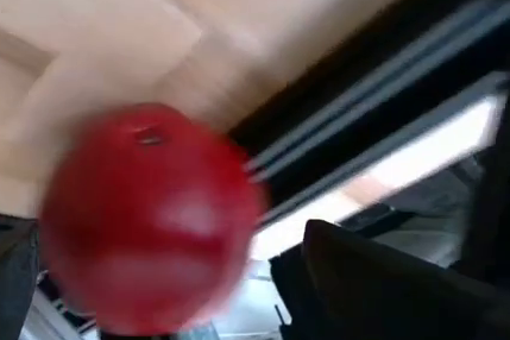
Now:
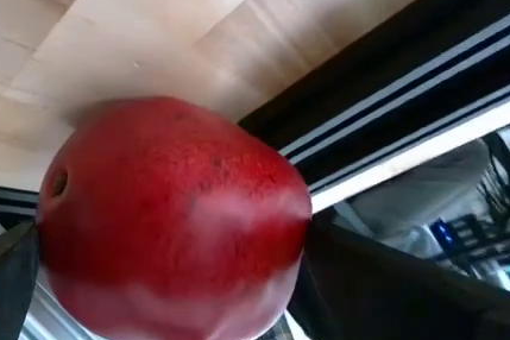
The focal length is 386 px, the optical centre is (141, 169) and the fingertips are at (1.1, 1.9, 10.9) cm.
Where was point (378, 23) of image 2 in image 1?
[294, 77]
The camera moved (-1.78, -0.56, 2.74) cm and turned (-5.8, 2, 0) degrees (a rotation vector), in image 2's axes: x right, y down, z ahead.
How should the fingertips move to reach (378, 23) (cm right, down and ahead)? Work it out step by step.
Match in image 1: (294, 77)
Lens distortion: small
Without the rotation = (294, 77) rotated by (5.8, -2, 0) degrees = (283, 36)
Shift in x = 283 - 378 = -95 px
Pixels from centre = 283 - 141 = 142 px
Depth = (focal length · move right - pixels from centre · move ahead) / shift = (386 · (-1.78) - 142 · 2.74) / (-95) = (-687.08 - 389.08) / (-95) = -1076.16 / (-95) = 11.3 cm
Right of the camera = (x - centre x) · depth / focal length = (378 - 141) · 11.3 / 386 = 6.9 cm
Down from the camera = (y - centre y) · depth / focal length = (23 - 169) · 11.3 / 386 = -4.3 cm
Offset = (right, down, depth) - fingertips = (6.9, -4.3, 11.3) - (1.1, 1.9, 10.9) = (5.8, -6.2, 0.4) cm
If I closed now, would that point be between the fingertips? no
